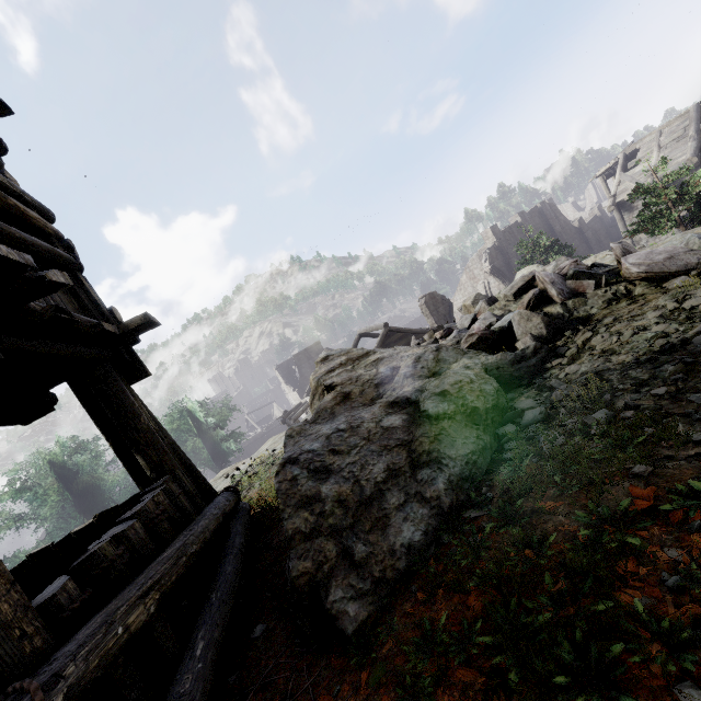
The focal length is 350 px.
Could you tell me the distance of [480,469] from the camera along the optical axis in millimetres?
2807

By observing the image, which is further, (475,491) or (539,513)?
(475,491)

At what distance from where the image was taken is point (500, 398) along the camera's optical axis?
3.51 m

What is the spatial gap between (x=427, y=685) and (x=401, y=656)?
0.82 feet

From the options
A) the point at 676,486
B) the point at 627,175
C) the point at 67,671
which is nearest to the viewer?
the point at 67,671

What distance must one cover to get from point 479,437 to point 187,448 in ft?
116

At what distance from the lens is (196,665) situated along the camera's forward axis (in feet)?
6.63

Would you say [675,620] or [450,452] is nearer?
[675,620]

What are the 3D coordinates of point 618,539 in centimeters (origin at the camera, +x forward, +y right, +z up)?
(163, 124, -88)

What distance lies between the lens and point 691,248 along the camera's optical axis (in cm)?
496

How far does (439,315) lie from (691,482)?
28.2 meters

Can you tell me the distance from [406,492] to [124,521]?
6.89ft

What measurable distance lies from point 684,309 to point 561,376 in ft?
4.53

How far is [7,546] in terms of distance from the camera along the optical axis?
58.6 metres

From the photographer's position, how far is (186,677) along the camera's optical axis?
1943 millimetres

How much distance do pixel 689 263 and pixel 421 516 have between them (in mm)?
4794

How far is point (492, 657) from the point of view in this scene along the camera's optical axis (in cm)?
148

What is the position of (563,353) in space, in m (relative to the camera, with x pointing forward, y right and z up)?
(4.13, 2.51, -0.03)

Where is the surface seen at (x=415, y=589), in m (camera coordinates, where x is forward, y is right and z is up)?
(2.06, 0.38, -1.41)

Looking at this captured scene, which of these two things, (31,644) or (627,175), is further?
(627,175)

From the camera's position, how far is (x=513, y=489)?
2.27m

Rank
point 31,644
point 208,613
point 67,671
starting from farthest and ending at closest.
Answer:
point 208,613 > point 31,644 > point 67,671

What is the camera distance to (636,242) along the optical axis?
2606cm
